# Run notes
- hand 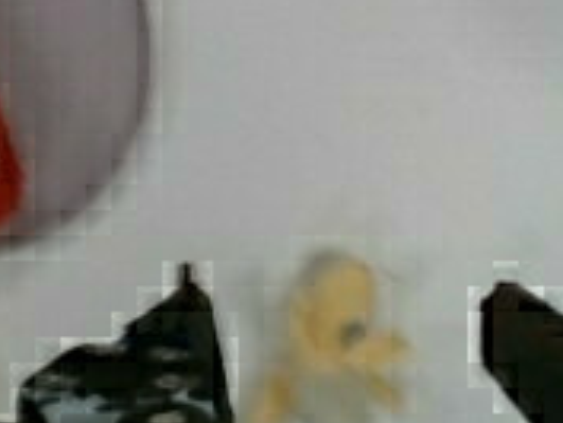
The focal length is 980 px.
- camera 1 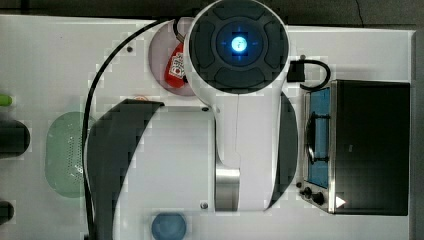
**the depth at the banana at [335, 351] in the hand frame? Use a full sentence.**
Looking through the camera, the banana at [335, 351] in the hand frame is about 604 mm away.

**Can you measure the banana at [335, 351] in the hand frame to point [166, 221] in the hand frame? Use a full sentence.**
Point [166, 221] in the hand frame lies at a distance from the banana at [335, 351] in the hand frame of about 128 mm.

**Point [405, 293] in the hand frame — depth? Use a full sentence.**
The camera is separated from point [405, 293] in the hand frame by 610 mm.

